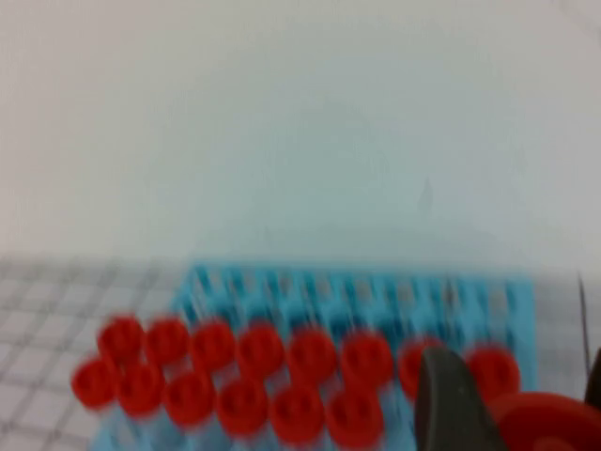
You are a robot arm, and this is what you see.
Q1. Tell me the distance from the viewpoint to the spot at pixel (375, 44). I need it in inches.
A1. 13.0 inches.

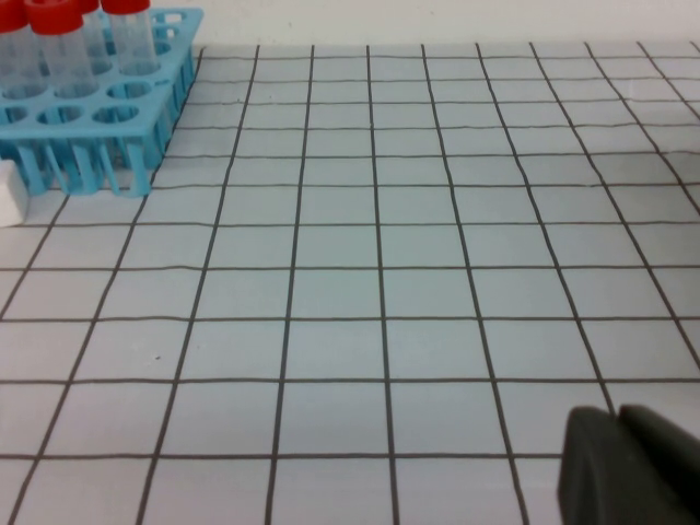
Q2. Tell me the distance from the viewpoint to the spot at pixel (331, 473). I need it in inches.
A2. 10.0 inches.

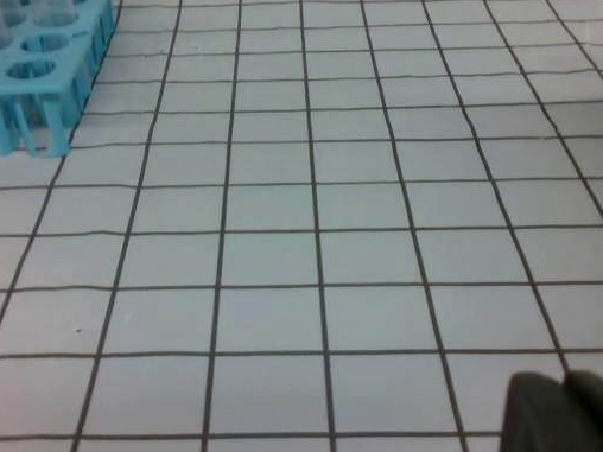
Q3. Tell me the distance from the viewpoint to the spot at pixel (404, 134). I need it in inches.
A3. 16.1 inches.

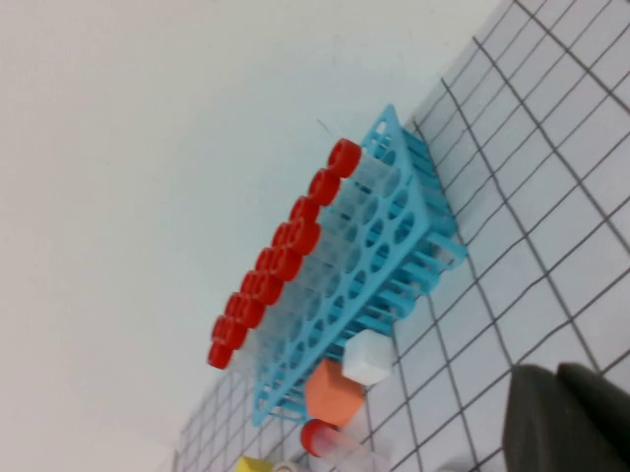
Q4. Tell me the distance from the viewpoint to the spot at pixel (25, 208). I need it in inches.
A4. 25.8 inches.

